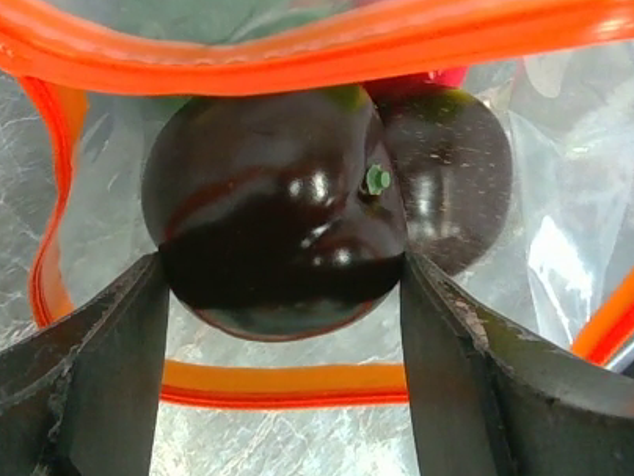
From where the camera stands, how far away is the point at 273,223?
0.123 metres

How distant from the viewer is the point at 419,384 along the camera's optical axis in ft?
0.414

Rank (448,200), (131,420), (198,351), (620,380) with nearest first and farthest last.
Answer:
(620,380) < (131,420) < (448,200) < (198,351)

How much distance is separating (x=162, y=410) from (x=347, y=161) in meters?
0.134

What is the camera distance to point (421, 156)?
153 millimetres

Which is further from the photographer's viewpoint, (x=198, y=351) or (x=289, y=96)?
(x=198, y=351)

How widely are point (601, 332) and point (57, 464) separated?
11.0 centimetres

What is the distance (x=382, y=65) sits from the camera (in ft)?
0.231

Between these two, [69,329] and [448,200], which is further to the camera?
[448,200]

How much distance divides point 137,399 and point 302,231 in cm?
4.4

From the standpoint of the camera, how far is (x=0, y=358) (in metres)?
0.088

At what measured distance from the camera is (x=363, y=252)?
0.427 feet

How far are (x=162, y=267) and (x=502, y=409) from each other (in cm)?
8.4

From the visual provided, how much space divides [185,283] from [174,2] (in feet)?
0.205

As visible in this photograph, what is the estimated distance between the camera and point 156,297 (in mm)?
130

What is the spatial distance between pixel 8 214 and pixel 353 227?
11.9cm

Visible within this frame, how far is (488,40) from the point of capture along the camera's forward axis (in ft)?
0.218

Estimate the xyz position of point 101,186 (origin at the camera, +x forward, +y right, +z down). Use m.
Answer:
(0.196, -0.070, -0.017)

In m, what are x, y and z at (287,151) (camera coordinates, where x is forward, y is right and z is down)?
(0.122, -0.006, -0.017)

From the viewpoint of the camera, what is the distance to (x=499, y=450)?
3.16 inches

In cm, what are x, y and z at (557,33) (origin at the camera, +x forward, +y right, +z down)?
(6.5, 2.6, -2.2)

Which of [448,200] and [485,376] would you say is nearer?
[485,376]

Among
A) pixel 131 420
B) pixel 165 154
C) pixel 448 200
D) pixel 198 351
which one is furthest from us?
pixel 198 351
